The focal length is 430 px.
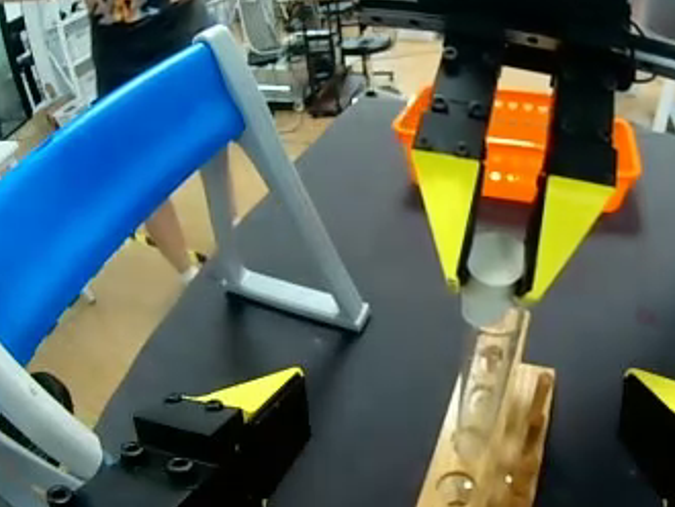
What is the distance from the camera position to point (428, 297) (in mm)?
416

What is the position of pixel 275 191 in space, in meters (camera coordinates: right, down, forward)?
(-0.048, -0.045, 0.322)

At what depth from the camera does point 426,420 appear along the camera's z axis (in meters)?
0.326

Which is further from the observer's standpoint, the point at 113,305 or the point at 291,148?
the point at 291,148

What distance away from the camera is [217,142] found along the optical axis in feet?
0.884

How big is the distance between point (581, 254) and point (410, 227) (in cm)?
19.6

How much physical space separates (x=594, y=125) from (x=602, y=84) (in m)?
0.021

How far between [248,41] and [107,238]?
2.869 meters

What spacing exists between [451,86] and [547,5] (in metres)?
0.048

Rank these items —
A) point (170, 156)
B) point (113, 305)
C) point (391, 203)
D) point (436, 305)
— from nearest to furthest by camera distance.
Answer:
point (170, 156) < point (436, 305) < point (391, 203) < point (113, 305)

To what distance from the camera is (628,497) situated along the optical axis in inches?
9.01

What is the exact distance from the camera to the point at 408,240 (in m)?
0.479

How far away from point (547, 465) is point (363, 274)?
0.261 m

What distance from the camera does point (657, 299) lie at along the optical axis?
0.343 metres

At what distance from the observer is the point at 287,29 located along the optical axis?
2983 millimetres

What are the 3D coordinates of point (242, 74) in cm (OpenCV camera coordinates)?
(-7.0, -11.7, 27.3)

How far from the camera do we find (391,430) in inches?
12.83

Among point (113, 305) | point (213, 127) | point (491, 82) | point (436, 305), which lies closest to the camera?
point (491, 82)

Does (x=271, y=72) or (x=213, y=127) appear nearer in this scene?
(x=213, y=127)

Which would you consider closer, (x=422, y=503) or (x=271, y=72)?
(x=422, y=503)

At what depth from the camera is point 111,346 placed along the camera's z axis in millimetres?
1550

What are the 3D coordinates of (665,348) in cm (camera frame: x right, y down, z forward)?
(28.8, 9.6, 30.5)

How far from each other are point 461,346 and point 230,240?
240 mm
